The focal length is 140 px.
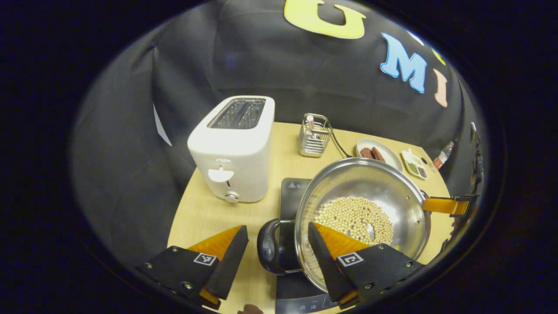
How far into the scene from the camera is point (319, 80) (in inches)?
16.70

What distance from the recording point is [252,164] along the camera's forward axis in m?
0.207

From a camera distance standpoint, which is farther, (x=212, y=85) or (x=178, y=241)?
(x=212, y=85)

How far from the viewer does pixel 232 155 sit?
190 millimetres

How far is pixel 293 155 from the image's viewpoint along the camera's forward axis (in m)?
0.429

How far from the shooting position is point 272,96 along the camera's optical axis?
0.483 m

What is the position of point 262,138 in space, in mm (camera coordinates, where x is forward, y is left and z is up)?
(205, 26, 38)

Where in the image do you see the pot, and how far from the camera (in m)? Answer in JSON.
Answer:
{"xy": [362, 209], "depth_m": 0.235}

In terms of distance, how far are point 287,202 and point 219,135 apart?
188mm

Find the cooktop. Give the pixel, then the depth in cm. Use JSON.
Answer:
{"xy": [293, 192], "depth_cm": 28.3}

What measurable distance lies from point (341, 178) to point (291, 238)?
0.152 metres

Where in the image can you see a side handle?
[269,247]

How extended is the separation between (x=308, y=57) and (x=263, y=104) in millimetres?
297

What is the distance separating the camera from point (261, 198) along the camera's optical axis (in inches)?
11.71

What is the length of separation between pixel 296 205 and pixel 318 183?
0.091m

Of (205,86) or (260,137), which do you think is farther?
(205,86)

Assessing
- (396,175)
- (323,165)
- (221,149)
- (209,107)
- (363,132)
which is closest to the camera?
(221,149)

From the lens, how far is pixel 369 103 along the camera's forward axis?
1.561 feet

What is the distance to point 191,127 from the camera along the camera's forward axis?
55.9 centimetres

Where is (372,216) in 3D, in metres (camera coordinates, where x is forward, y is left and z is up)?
(0.221, -0.196, -0.132)
